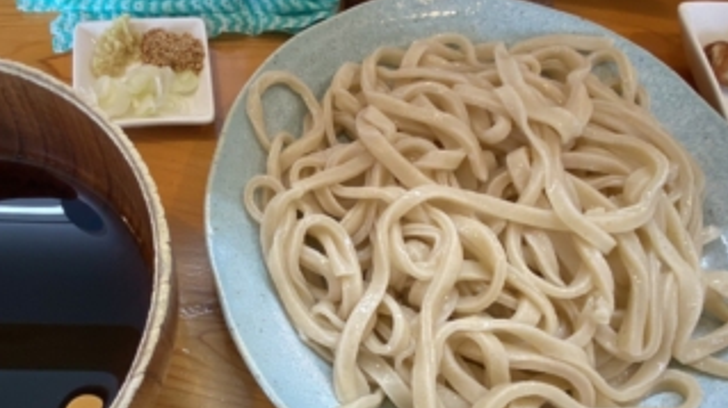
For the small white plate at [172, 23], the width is 7.2 cm.
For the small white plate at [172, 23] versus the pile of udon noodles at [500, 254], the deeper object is the small white plate.
